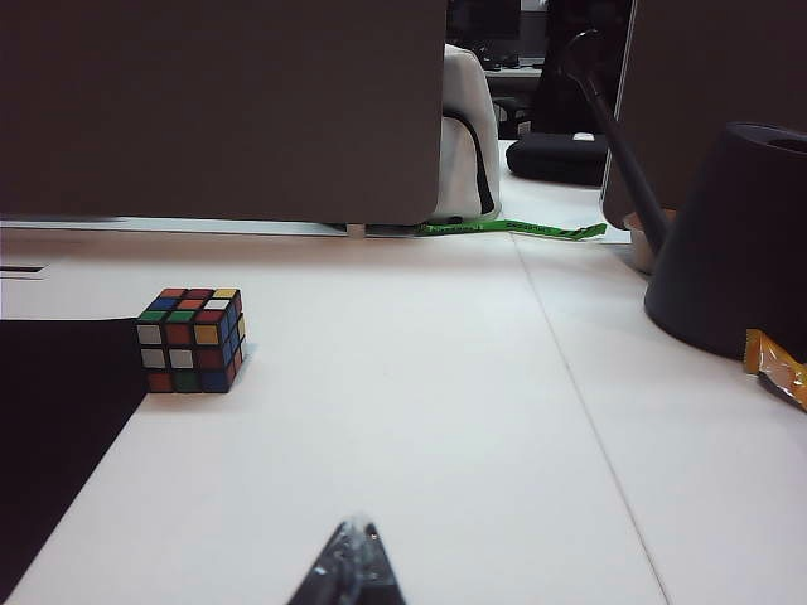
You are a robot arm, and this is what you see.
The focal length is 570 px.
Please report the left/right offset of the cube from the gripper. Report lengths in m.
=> Around 0.146m left.
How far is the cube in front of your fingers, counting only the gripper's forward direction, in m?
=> 0.258m forward.
